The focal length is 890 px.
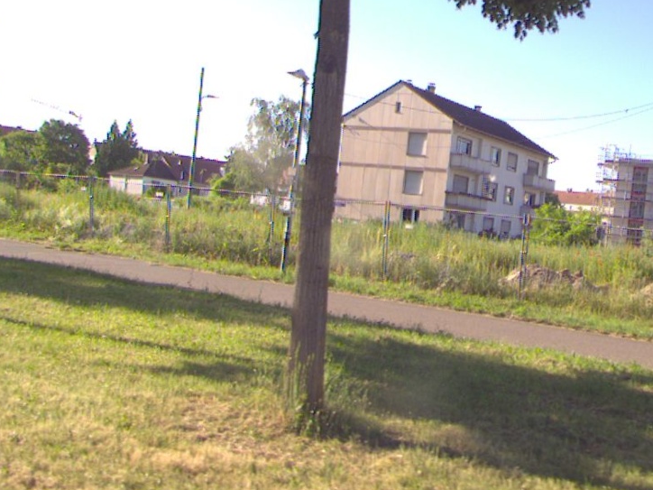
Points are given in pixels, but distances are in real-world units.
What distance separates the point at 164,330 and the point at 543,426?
567 cm

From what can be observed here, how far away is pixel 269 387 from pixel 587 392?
3.50 metres

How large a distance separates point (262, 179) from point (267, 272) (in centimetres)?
5561

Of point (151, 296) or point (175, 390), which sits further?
point (151, 296)

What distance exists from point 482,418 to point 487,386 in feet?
3.97

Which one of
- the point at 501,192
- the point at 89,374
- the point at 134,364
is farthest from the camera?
the point at 501,192

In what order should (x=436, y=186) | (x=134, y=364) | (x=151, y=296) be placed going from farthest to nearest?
(x=436, y=186)
(x=151, y=296)
(x=134, y=364)

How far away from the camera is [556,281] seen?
20.3 metres

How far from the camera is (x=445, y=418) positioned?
7.87m

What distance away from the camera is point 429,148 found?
6622 centimetres

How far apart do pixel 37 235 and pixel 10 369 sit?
68.1 ft

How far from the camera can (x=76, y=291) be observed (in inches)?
596

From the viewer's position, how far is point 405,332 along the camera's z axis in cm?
1274

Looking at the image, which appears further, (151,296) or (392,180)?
(392,180)

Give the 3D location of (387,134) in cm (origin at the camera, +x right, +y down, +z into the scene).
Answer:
(482, -819, 6861)

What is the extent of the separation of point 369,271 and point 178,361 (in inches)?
452

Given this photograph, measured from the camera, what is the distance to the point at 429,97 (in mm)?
71155

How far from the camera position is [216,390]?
8.15 metres

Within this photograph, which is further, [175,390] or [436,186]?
[436,186]

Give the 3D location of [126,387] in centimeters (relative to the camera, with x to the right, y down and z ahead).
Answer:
(-174, 122, 826)

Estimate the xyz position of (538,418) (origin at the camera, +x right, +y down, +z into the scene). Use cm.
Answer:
(197, 154, 801)

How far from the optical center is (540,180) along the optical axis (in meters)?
76.5

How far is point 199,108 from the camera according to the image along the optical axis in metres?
50.3
